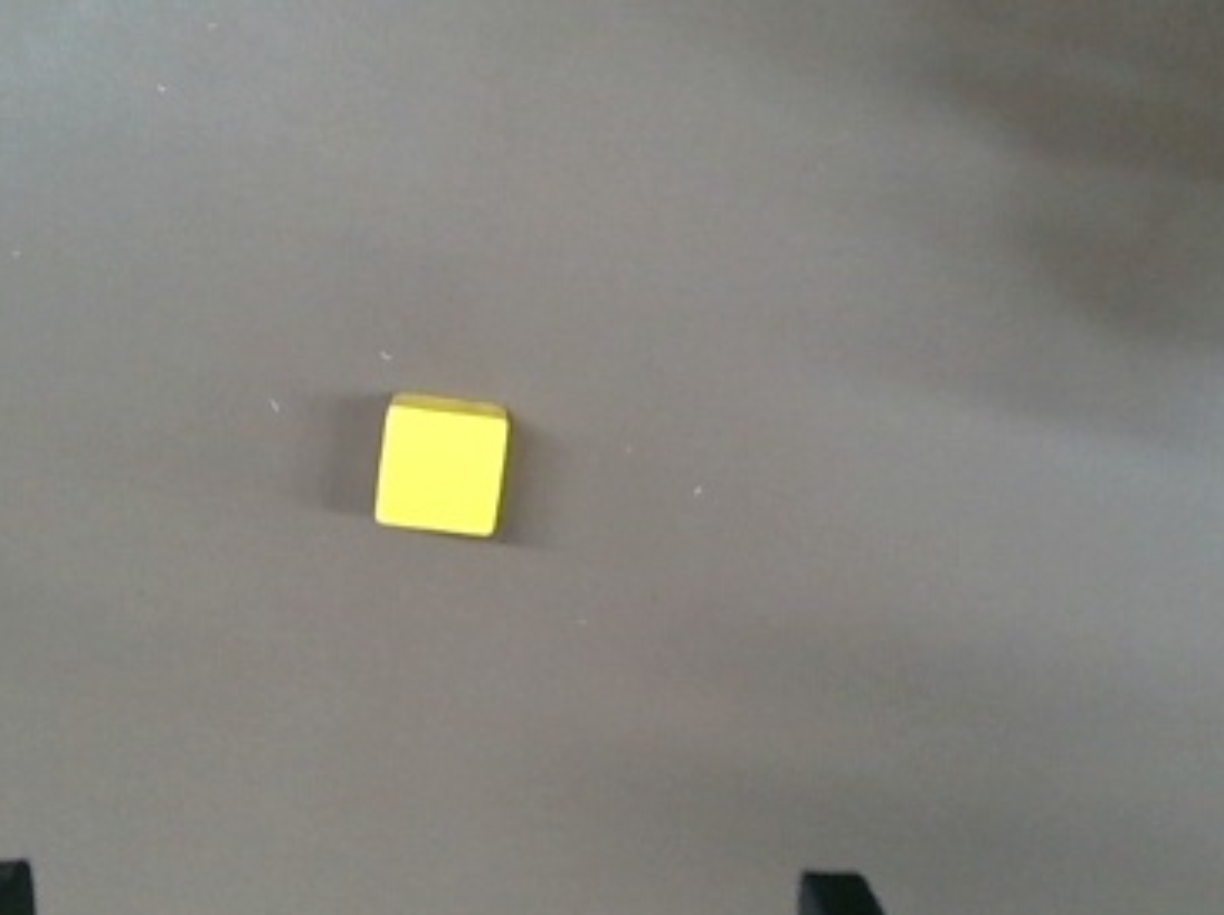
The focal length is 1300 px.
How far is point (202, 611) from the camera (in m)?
0.589
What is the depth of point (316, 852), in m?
0.606
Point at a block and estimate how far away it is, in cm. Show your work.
Pixel: (444, 470)
Endpoints: (376, 457), (509, 474)
Span in pixels = sqrt((509 - 376)^2 + (474 - 457)^2) = 134 px
Physical span ≈ 5.4 cm
Distance = focal length * physical span / span in pixels = 1300 * 5.4 / 134 = 52.4 cm
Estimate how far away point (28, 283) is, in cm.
56.7
